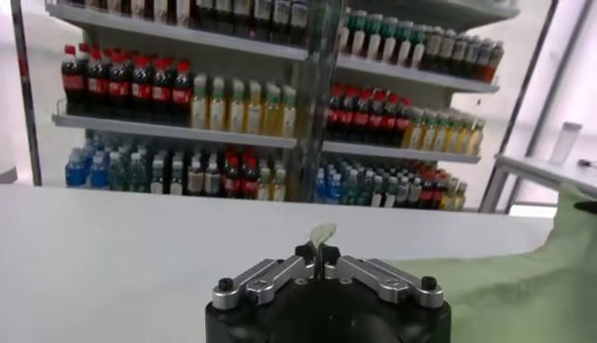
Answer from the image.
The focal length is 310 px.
Pixel (x=265, y=155) — depth?

Around 1.53 meters.

Give me the depth of pixel (x=3, y=243).

It's 0.31 meters away.

Of pixel (x=467, y=148) and pixel (x=511, y=69), is the latter farther from the camera?

Yep.

What depth does the camera see pixel (x=523, y=106) at?

Depth: 2.30 meters.

What depth would a depth sensor at the camera report for pixel (x=433, y=122)?

Maybe 1.47 meters.

Can you tell how far pixel (x=230, y=111) is from the camera?

Maybe 1.25 meters.

Taking depth into account, what's the distance between pixel (x=511, y=69) and pixel (x=467, y=148)?

I get 1.06 meters.

